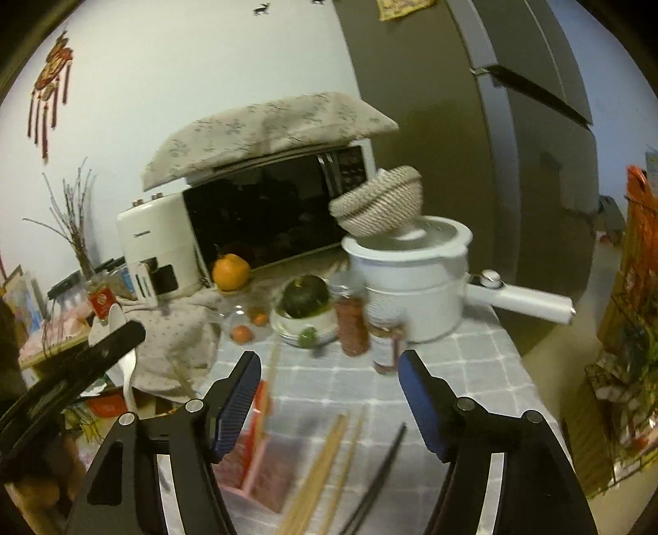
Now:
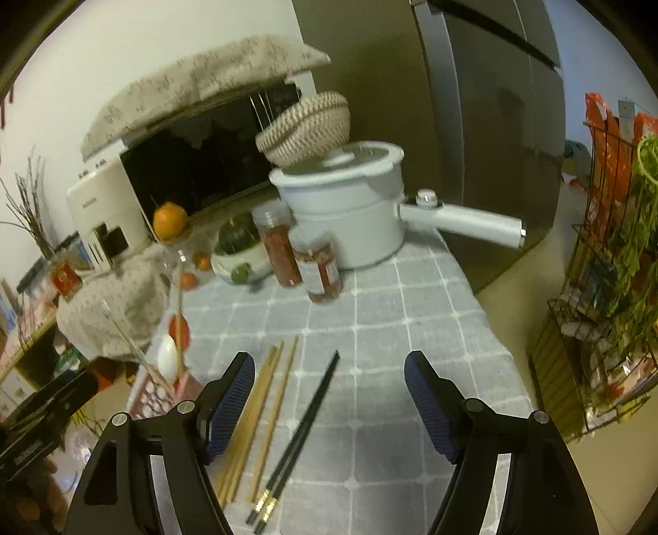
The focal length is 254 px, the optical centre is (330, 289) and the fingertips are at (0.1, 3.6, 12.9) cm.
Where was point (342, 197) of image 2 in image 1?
[418, 276]
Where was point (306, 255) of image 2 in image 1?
[381, 330]
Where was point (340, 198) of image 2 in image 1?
[416, 276]
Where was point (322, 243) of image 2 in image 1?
[398, 320]
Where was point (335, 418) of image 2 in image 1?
[402, 484]
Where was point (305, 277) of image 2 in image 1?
[375, 350]
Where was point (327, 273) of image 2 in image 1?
[398, 348]
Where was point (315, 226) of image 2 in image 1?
[390, 302]
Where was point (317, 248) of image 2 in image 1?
[393, 324]
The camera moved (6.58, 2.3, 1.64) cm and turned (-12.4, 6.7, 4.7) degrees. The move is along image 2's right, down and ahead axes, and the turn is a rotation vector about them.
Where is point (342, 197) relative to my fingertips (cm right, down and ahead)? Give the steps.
Same point in image 1: (418, 276)
Lens distortion: too large to triangulate
Estimated depth ≈ 33.8 cm
Right of the camera ≈ 1.6 cm
Down from the camera ≈ -12.8 cm
Offset = (right, down, depth) - fingertips = (1.6, -12.8, 33.8) - (0.1, 3.6, 12.9) = (1.5, -16.4, 20.9) cm
Is that point where the fingertips would close? no
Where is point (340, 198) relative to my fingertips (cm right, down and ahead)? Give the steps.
Same point in image 1: (416, 276)
Lens distortion: too large to triangulate
Estimated depth ≈ 33.9 cm
Right of the camera ≈ 1.3 cm
Down from the camera ≈ -12.7 cm
Offset = (right, down, depth) - fingertips = (1.3, -12.7, 33.9) - (0.1, 3.6, 12.9) = (1.2, -16.3, 21.0) cm
Is that point where the fingertips would close? no
